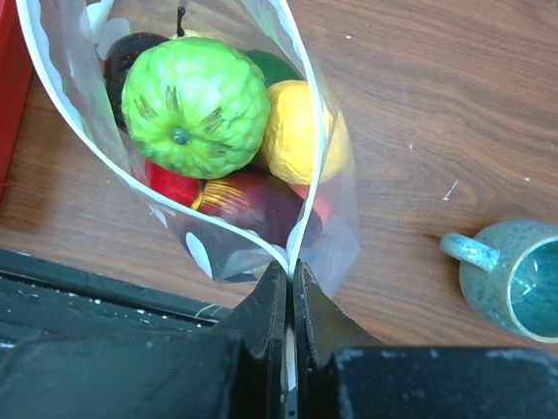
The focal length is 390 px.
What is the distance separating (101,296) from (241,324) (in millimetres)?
332

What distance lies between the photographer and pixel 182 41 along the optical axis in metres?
0.18

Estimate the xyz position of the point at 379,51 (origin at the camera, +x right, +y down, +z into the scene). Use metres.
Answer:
(0.096, -0.151, 0.369)

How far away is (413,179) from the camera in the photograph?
37.8cm

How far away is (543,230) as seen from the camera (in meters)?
0.31

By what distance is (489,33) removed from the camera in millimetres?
372

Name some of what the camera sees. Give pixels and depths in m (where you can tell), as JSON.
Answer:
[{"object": "bumpy green fruit", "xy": [195, 105], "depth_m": 0.175}, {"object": "teal mug", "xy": [536, 288], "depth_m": 0.370}, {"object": "yellow fruit", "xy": [302, 130], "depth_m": 0.205}, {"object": "zipper", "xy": [309, 81]}, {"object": "bag", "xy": [213, 257], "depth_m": 0.192}, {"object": "dark red fruit", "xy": [252, 203], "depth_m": 0.210}]

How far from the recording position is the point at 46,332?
369 millimetres

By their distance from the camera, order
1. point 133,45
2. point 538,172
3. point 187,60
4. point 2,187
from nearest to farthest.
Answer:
point 187,60 → point 133,45 → point 2,187 → point 538,172

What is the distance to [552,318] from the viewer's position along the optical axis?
33.3 centimetres

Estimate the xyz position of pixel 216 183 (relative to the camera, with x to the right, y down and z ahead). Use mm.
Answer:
(-34, -14, 214)

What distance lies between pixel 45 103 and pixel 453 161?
15.32 inches

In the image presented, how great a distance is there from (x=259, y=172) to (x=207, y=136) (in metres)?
0.04

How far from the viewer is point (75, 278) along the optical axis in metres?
0.37

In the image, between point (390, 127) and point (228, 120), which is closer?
point (228, 120)

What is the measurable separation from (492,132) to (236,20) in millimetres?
290

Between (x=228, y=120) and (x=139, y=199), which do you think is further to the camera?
(x=139, y=199)

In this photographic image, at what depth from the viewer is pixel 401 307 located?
38.5 cm
